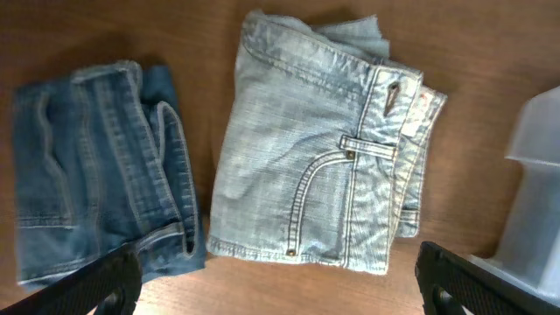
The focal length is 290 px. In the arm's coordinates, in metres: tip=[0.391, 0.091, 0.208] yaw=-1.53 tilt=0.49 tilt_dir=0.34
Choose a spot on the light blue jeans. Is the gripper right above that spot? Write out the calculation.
Light blue jeans: at (318, 187)
Spot straight below the gripper: (309, 194)
Offset right in the image ≈ 0.008 m
Offset up in the image ≈ 0.007 m
Image right, in the arm's axes = (cos(yaw), sin(yaw)) = (cos(-1.53), sin(-1.53)) = (0.041, -0.999)
Image up, in the arm's axes = (-sin(yaw), cos(yaw)) = (0.999, 0.041)
Move = offset right * image right + offset up * image up = 0.008 * (0.041, -0.999) + 0.007 * (0.999, 0.041) = (0.007, -0.008) m
Goal = tip + move = (0.391, 0.091) + (0.007, -0.008) = (0.398, 0.083) m
Distance to move = sqrt(0.007^2 + (-0.008)^2) = 0.011 m
Lined up (within 0.02 m)? 0.011 < 0.02, so yes
